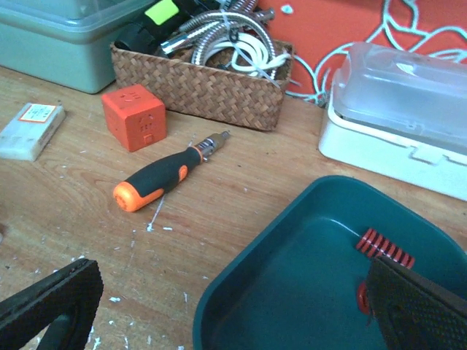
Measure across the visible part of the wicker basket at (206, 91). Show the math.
Physical span ≈ 25.3 cm
Edge pixels: (113, 65), (284, 96)
Apparent span = √((284 - 113)² + (96 - 65)²) = 174 px
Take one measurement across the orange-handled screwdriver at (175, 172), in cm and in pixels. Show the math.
Physical span ≈ 3.3 cm
Edge pixels: (166, 157), (181, 181)
Apparent span = √((181 - 166)² + (181 - 157)²) = 28 px
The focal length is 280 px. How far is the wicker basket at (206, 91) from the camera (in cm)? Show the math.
Distance from the camera = focal length × physical span / apparent span = 280 × 25.3 / 174 = 40.7 cm
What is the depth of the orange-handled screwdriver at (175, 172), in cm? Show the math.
Distance from the camera = focal length × physical span / apparent span = 280 × 3.3 / 28 = 33.0 cm
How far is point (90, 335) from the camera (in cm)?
22.9
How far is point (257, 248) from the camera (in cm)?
24.0
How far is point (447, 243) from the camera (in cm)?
26.8
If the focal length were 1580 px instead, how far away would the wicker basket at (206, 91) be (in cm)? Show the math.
Distance from the camera = focal length × physical span / apparent span = 1580 × 25.3 / 174 = 229.7 cm
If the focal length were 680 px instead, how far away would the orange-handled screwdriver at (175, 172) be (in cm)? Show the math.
Distance from the camera = focal length × physical span / apparent span = 680 × 3.3 / 28 = 80.1 cm
